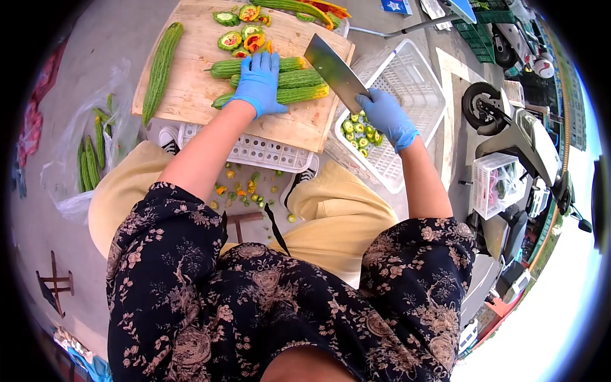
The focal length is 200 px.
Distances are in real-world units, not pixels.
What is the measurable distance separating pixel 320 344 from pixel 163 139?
0.853m

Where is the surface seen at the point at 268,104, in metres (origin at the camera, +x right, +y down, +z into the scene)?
(-0.078, -0.190, 0.334)

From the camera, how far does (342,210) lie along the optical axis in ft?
1.643

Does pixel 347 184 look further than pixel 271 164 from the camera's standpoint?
Yes

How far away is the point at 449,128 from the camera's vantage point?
41.80 inches

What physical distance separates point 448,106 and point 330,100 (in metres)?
1.186

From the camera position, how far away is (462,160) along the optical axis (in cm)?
126.6

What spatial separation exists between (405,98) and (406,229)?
877 mm

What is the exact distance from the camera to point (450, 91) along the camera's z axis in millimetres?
964

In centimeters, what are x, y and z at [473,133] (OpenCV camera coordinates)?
(141.6, -61.2, 116.4)

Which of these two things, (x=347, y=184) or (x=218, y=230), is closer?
(x=218, y=230)

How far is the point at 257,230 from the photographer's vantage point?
34.86 inches

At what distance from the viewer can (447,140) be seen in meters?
1.104

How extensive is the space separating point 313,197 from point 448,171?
47.56 inches

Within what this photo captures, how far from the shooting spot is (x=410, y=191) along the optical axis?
308 millimetres

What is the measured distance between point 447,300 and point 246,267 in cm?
32.8

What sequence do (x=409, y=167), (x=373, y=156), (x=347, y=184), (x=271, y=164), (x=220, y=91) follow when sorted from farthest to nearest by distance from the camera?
(x=373, y=156) > (x=347, y=184) > (x=271, y=164) > (x=220, y=91) > (x=409, y=167)

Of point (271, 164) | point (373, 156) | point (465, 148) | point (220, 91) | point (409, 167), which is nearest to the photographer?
point (409, 167)

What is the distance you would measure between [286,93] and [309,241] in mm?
345

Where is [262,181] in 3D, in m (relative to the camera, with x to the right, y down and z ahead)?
(-0.203, -0.099, 0.815)

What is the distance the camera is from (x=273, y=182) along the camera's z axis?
825mm

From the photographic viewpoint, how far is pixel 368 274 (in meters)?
0.292

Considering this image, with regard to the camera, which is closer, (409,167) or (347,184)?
(409,167)
